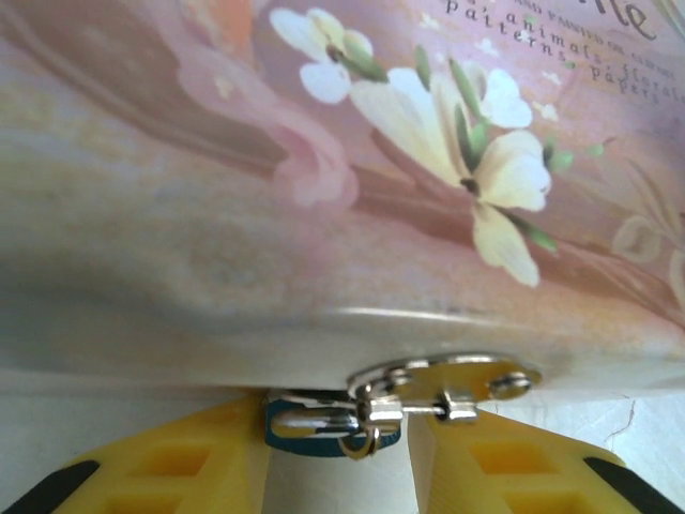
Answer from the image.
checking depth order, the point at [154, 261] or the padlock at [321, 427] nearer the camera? the point at [154, 261]
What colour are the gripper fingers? The gripper fingers are mostly yellow.
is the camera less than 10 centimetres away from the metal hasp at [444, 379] yes
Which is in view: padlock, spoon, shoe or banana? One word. Padlock
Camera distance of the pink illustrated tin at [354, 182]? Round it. 6 centimetres
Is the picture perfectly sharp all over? No, parts of it look soft and blurry.
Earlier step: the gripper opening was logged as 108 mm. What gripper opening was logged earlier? The logged gripper opening was 108 mm.
